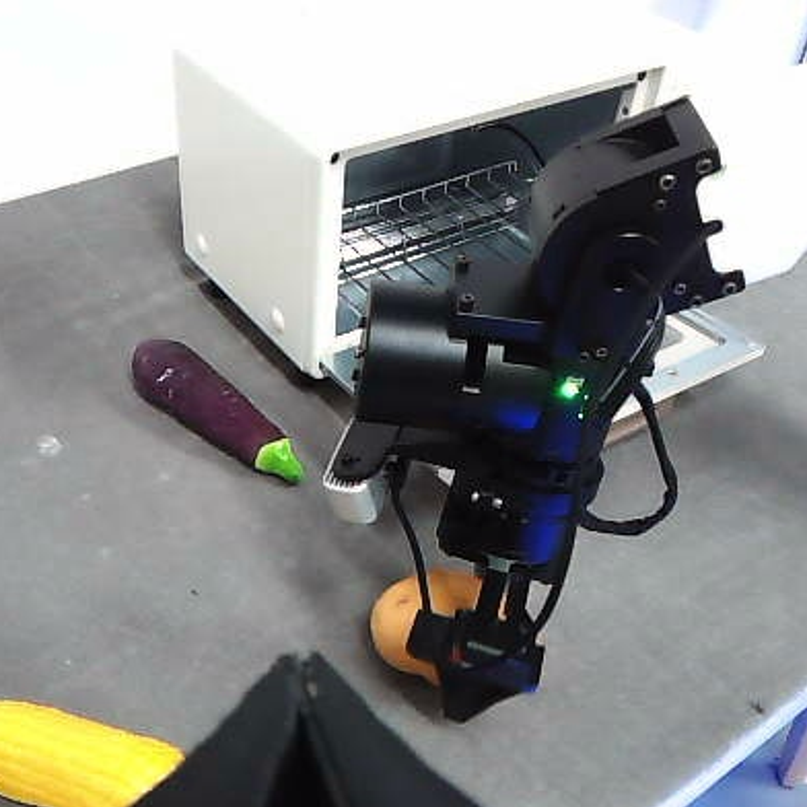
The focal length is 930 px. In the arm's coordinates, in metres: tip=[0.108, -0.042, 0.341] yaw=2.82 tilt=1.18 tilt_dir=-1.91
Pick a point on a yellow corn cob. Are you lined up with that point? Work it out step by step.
Yellow corn cob: pixel (75, 766)
Spot straight below the gripper: below the picture
Error right in the picture ≈ -0.099 m
Error up in the picture ≈ 0.167 m
Picture right, in the arm's axes = (cos(yaw), sin(yaw)) = (cos(2.82), sin(2.82)) = (-0.949, 0.316)
Picture up, in the arm's axes = (-sin(yaw), cos(yaw)) = (-0.316, -0.949)
Move = error right * picture right + error up * picture up = -0.099 * (-0.949, 0.316) + 0.167 * (-0.316, -0.949) = (0.041, -0.190) m
Goal = tip + move = (0.108, -0.042) + (0.041, -0.190) = (0.149, -0.232) m
Length of the move = sqrt(0.041^2 + (-0.190)^2) = 0.194 m
Lined up (within 0.02 m)? 0.194 >= 0.02, so no
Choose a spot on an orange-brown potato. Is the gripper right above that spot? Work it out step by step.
Orange-brown potato: pixel (455, 587)
Spot straight below the gripper: below the picture
Error right in the picture ≈ 0.092 m
Error up in the picture ≈ 0.271 m
Picture right, in the arm's axes = (cos(yaw), sin(yaw)) = (cos(2.82), sin(2.82)) = (-0.949, 0.316)
Picture up, in the arm's axes = (-sin(yaw), cos(yaw)) = (-0.316, -0.949)
Move = error right * picture right + error up * picture up = 0.092 * (-0.949, 0.316) + 0.271 * (-0.316, -0.949) = (-0.173, -0.228) m
Goal = tip + move = (0.108, -0.042) + (-0.173, -0.228) = (-0.065, -0.270) m
Length of the move = sqrt((-0.173)^2 + (-0.228)^2) = 0.286 m
Lined up (within 0.02 m)? 0.286 >= 0.02, so no
